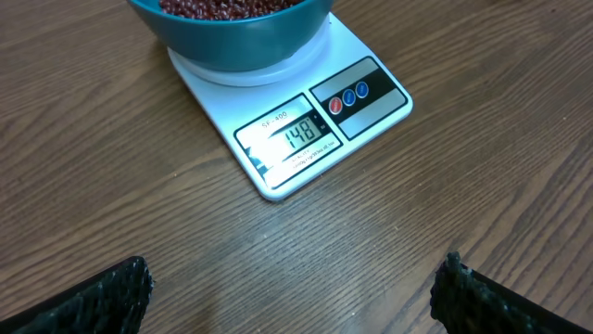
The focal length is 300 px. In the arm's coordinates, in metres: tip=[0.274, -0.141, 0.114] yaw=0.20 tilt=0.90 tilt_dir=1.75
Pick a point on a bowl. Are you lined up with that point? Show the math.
Bowl: at (246, 44)
Spot straight below the gripper: (292, 294)
Error right in the image ≈ -0.031 m
Error up in the image ≈ 0.138 m
Image right, in the arm's axes = (cos(yaw), sin(yaw)) = (cos(0.20), sin(0.20)) = (0.980, 0.199)
Image up, in the arm's axes = (-sin(yaw), cos(yaw)) = (-0.199, 0.980)
Move = error right · image right + error up · image up = -0.031 · (0.980, 0.199) + 0.138 · (-0.199, 0.980) = (-0.058, 0.129) m
Target = tip + move = (0.274, -0.141) + (-0.058, 0.129) = (0.216, -0.012) m
Length of the move = √((-0.058)² + 0.129²) = 0.141 m
Lined up (within 0.02 m)? 0.141 ≥ 0.02, so no
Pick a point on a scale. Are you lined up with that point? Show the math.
Scale: at (297, 111)
Spot straight below the gripper: (292, 294)
Error right in the image ≈ 0.002 m
Error up in the image ≈ 0.134 m
Image right, in the arm's axes = (cos(yaw), sin(yaw)) = (cos(0.20), sin(0.20)) = (0.980, 0.199)
Image up, in the arm's axes = (-sin(yaw), cos(yaw)) = (-0.199, 0.980)
Move = error right · image right + error up · image up = 0.002 · (0.980, 0.199) + 0.134 · (-0.199, 0.980) = (-0.025, 0.132) m
Target = tip + move = (0.274, -0.141) + (-0.025, 0.132) = (0.249, -0.009) m
Length of the move = √((-0.025)² + 0.132²) = 0.134 m
Lined up (within 0.02 m)? 0.134 ≥ 0.02, so no
